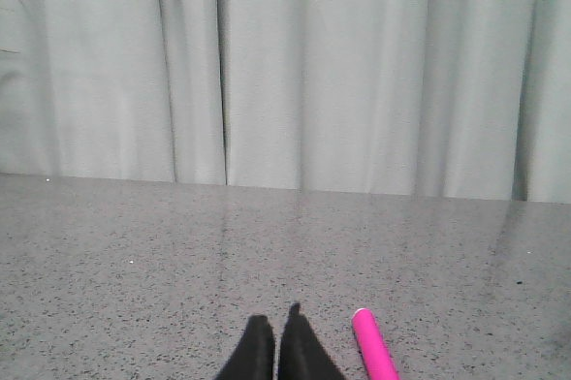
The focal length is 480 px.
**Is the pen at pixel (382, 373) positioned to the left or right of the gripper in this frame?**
The pen at pixel (382, 373)? right.

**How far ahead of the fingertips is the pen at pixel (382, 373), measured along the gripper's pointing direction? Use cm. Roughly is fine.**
12 centimetres ahead.

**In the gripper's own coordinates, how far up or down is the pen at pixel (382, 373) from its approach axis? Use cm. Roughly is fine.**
Go 10 centimetres down.

